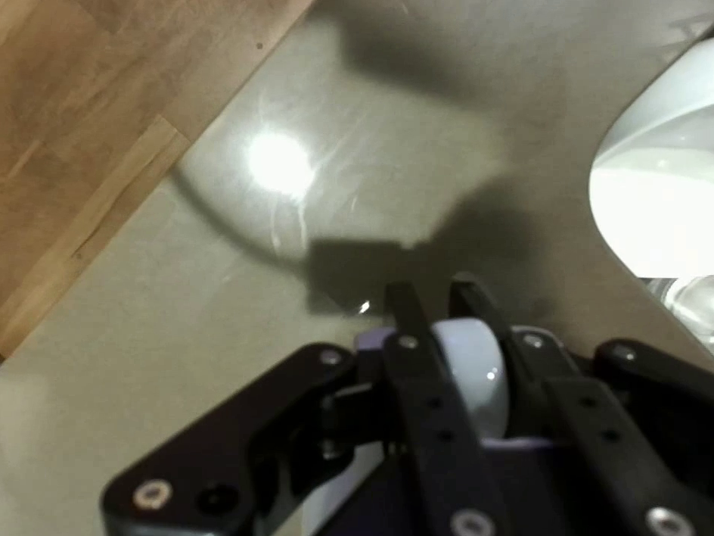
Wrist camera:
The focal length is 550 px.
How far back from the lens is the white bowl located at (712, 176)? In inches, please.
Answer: 12.1 in.
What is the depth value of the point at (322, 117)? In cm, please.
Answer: 18.1 cm.
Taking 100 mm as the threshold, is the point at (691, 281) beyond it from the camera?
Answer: Yes.
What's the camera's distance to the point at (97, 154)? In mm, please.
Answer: 1094 mm.
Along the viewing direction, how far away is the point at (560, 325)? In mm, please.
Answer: 200 mm.
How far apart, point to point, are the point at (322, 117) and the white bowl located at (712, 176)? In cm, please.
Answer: 23.9 cm.
